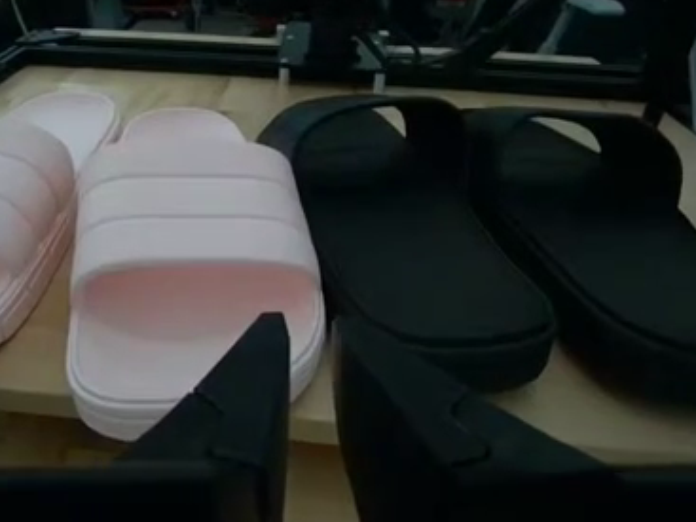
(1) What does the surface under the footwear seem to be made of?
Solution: It seems to be made of light-coloured wood.
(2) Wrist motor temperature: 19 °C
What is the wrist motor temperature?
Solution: 19 °C
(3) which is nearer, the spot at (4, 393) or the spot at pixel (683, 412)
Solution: spot at (4, 393)
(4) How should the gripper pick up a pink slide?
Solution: Grip it gently by the strap or the side of the sole, and lift it without bumping the one beside it.
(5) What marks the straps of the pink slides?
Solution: The pink straps have raised horizontal bands separated by grooves.
